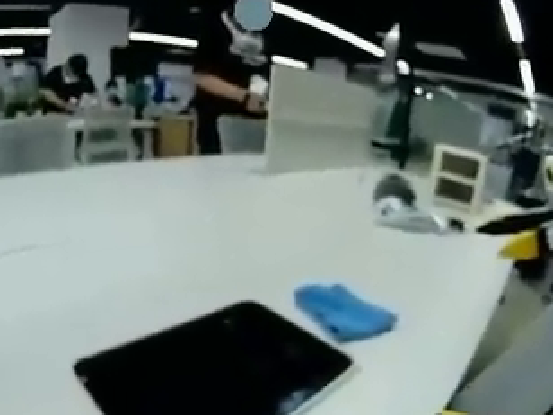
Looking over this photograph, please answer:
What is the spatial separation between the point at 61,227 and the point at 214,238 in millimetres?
281

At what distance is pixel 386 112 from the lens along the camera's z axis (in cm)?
178.1

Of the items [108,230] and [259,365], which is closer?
[259,365]

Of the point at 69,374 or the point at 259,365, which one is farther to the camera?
the point at 259,365

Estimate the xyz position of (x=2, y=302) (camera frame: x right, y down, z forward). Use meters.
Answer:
(-0.322, 0.108, 0.357)

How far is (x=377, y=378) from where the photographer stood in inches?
13.57

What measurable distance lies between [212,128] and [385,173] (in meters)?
0.84

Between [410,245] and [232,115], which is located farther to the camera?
[232,115]

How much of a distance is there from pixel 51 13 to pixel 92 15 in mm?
670

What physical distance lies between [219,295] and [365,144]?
4.508ft

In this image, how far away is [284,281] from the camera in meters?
0.53

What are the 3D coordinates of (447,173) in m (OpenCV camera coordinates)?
(0.565, -0.121, 1.158)

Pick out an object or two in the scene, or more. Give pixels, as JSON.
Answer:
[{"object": "mirror", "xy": [210, 387]}]

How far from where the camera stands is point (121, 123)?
324.8 cm

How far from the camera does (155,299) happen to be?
0.43 metres

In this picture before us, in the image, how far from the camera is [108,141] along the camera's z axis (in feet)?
10.53

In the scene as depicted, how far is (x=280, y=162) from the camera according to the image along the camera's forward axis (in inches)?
51.16

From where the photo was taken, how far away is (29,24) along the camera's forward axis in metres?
4.26
